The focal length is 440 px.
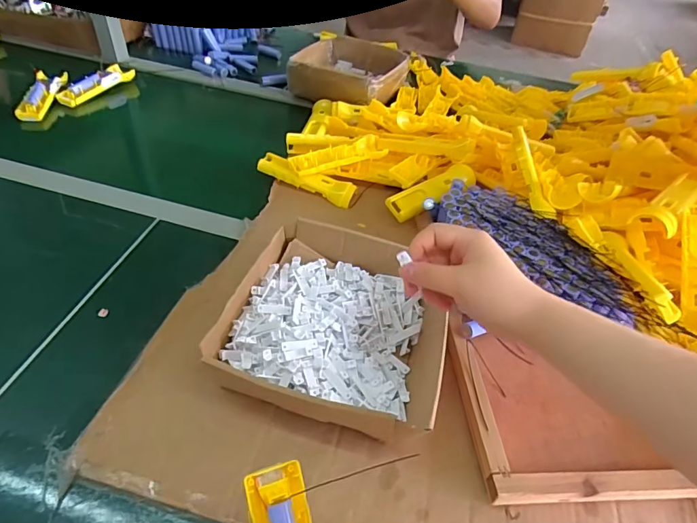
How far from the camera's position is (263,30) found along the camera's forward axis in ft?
3.894

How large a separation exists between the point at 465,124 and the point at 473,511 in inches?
22.37

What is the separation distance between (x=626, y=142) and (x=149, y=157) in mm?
1053

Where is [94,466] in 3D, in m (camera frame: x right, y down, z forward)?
(-0.232, 0.187, 0.402)

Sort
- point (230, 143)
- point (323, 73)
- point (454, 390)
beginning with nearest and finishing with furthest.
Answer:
point (454, 390) → point (323, 73) → point (230, 143)

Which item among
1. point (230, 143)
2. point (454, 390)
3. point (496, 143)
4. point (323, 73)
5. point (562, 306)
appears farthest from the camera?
point (230, 143)

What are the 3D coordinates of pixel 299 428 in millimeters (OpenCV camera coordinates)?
(-49, 166, 439)

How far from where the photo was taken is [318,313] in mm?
498

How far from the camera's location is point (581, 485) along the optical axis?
1.303 feet

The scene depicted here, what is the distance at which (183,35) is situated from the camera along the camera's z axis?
1.052 meters

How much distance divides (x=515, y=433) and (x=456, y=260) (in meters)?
0.198

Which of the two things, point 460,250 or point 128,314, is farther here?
point 128,314

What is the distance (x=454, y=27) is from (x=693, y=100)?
71.4 centimetres

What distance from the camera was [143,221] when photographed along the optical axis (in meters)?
0.629

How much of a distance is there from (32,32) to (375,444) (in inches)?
46.09

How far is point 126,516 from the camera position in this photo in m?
0.378

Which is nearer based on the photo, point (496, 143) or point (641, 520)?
point (641, 520)

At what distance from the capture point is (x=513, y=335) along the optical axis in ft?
1.164

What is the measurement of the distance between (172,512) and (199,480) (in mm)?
32

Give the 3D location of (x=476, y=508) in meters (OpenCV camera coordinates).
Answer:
(0.116, 0.223, 0.400)

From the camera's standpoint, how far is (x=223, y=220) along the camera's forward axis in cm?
65.0
